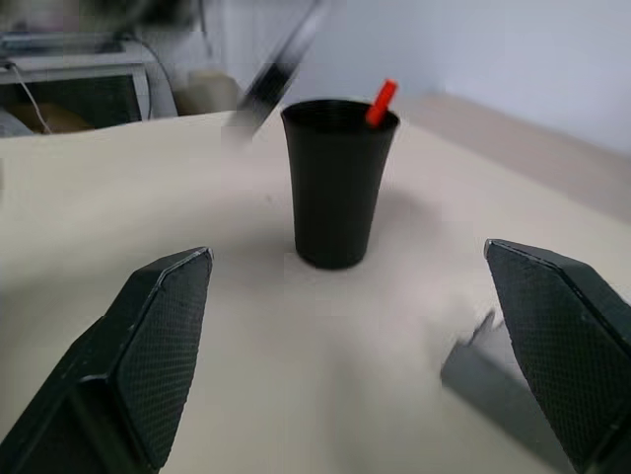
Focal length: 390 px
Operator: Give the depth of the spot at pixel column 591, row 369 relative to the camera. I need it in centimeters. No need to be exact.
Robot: 6 cm
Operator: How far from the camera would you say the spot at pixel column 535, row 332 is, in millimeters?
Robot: 78 mm
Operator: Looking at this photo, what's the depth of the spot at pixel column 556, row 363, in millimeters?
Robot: 71 mm
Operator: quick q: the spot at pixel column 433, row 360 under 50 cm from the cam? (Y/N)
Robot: Y
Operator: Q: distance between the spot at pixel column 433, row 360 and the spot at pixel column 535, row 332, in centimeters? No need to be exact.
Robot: 17 cm
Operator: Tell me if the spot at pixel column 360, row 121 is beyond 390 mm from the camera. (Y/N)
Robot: N
